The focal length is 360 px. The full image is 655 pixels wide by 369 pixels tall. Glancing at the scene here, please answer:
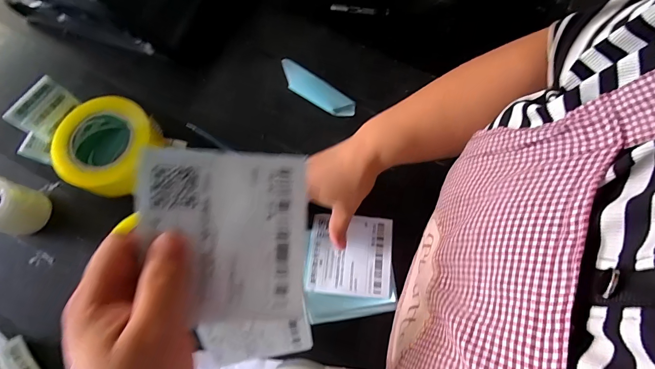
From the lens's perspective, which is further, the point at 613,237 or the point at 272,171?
the point at 272,171

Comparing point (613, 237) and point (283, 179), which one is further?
point (283, 179)

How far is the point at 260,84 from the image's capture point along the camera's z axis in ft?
1.758

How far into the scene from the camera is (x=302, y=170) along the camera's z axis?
23.7 centimetres

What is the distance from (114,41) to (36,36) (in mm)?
152

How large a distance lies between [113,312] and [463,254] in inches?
8.40

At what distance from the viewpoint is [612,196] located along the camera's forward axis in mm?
183

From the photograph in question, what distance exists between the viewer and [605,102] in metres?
0.201

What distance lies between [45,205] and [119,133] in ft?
0.433

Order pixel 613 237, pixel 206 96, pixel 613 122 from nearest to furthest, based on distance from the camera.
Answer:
pixel 613 237, pixel 613 122, pixel 206 96

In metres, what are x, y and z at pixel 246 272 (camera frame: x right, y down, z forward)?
(-0.051, 0.056, 0.226)

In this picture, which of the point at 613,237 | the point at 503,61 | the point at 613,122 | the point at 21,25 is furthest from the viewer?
the point at 21,25

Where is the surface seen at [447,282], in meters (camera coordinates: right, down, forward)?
(0.082, 0.066, 0.243)

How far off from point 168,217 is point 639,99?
0.891 feet

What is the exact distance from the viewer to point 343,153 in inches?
15.08

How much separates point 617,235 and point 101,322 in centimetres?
26.7

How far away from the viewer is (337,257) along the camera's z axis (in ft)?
1.457

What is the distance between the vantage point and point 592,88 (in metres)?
0.224

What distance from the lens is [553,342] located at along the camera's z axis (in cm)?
16.6

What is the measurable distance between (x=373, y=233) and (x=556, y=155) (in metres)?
0.257

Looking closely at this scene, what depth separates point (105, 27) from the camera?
56.2cm

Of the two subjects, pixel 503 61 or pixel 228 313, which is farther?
pixel 503 61

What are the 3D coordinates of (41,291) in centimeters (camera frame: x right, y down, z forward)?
(-36.8, 13.8, 45.8)
